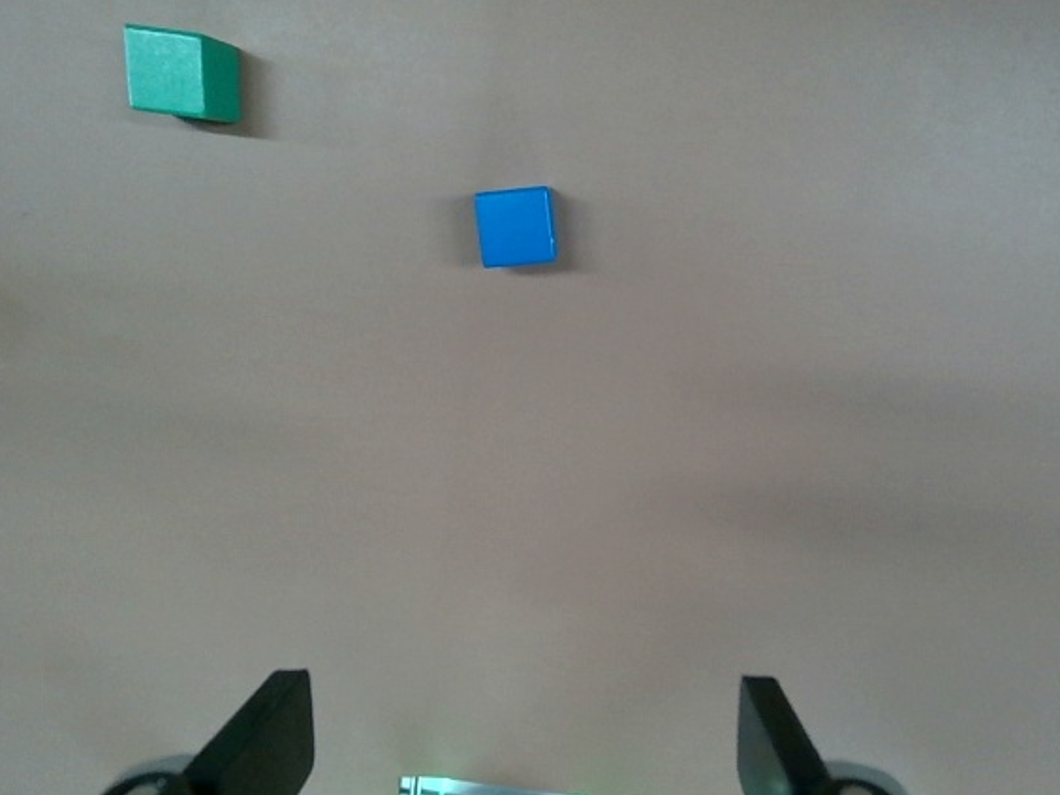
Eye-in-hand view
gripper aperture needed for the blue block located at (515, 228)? Best guess: 5 cm.
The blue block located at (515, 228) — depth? About 49 cm.
